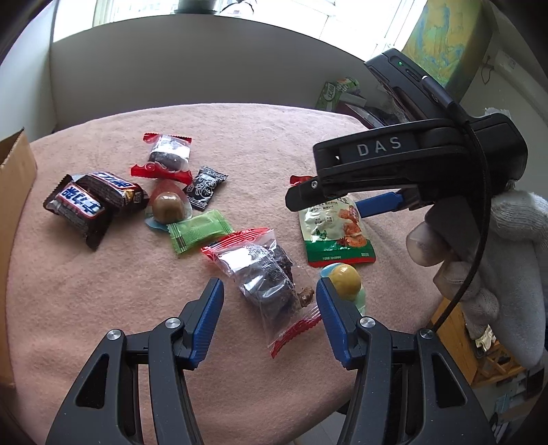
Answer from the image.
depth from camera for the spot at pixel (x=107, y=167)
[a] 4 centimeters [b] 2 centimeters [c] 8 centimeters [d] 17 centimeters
d
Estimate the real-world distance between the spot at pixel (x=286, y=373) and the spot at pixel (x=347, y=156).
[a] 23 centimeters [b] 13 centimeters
b
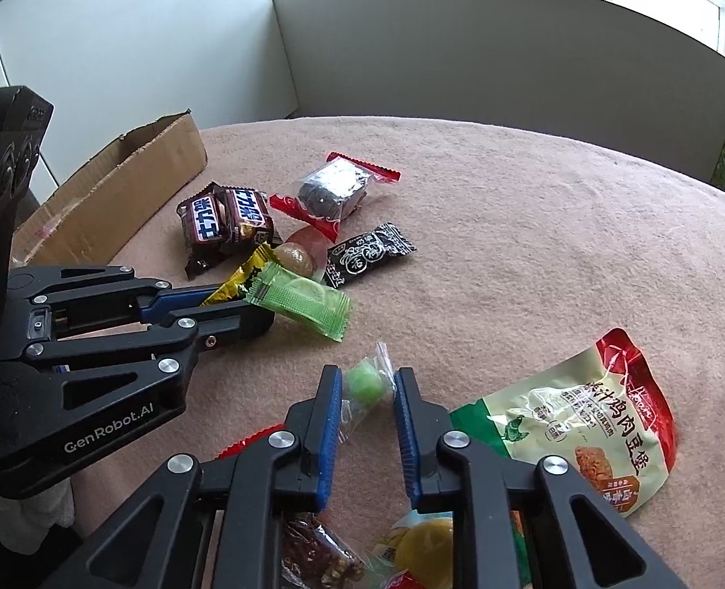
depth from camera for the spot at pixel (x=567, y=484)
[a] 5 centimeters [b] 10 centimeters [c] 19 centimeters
a
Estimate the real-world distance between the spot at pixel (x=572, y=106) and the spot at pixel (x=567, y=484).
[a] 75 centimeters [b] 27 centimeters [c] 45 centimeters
a
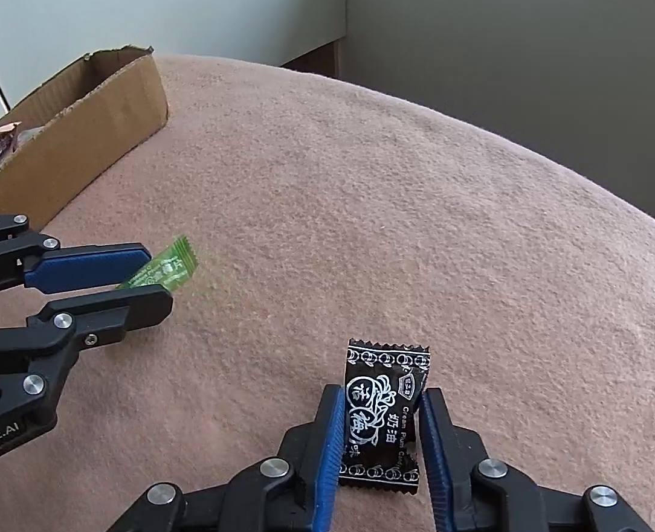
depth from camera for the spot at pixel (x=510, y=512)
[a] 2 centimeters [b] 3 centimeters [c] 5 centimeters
c
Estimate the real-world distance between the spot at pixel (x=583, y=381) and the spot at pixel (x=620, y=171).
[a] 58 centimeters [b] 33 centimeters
a
